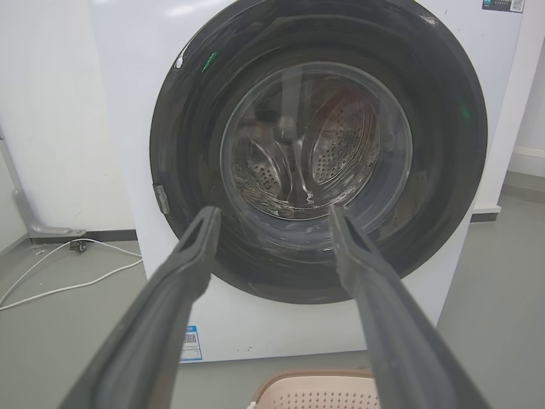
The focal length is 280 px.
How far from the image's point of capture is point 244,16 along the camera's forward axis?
325 mm

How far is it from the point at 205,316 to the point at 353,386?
307 millimetres

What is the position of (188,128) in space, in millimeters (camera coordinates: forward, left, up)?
(393, 119, 108)

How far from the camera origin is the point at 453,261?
549 mm

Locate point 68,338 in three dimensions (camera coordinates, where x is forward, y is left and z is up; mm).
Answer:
(749, 545, -360)

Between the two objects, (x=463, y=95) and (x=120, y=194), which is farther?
(x=120, y=194)

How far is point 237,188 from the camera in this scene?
0.482 meters

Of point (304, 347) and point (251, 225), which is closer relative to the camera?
point (251, 225)

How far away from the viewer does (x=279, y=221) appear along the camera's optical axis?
536 millimetres

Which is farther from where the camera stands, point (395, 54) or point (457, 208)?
point (457, 208)

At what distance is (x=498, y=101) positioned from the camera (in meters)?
0.416

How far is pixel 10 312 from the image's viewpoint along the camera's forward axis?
835mm

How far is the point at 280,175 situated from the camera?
0.506 metres

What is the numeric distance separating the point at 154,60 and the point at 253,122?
16.1 cm

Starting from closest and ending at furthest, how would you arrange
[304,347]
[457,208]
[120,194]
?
[457,208]
[304,347]
[120,194]

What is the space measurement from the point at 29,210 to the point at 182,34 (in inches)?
44.74

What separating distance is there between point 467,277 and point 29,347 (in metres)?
1.309

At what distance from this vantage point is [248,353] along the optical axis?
63.5cm

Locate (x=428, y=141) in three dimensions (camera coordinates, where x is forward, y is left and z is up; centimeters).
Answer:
(40.6, -23.4, 9.5)

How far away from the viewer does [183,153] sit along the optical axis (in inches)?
16.07

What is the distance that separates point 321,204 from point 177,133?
285mm

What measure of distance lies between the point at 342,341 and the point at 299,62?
0.583m

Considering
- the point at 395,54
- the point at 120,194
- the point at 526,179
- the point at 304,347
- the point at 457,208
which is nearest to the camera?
the point at 395,54
